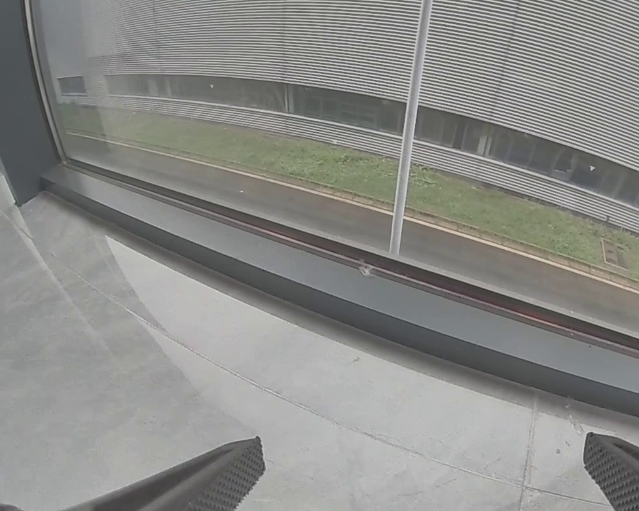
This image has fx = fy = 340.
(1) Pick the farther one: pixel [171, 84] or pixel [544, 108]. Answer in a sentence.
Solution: When pixel [171, 84] and pixel [544, 108] are compared by camera distance, the farther is pixel [171, 84].
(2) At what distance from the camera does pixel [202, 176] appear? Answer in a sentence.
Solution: From the viewpoint of this photo, pixel [202, 176] is 565 mm away.
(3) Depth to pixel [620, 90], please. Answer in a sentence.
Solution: Pixel [620, 90] is at a depth of 212 mm.
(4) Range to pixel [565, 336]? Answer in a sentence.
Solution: In camera coordinates, pixel [565, 336] has a depth of 346 mm.
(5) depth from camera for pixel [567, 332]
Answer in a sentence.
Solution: Seen from the camera, pixel [567, 332] lies at a depth of 347 mm.
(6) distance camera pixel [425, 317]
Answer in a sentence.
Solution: The distance between the lens and pixel [425, 317] is 394 mm.
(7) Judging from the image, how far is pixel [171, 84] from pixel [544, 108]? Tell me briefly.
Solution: Straight-line distance, pixel [171, 84] to pixel [544, 108]: 537 mm.
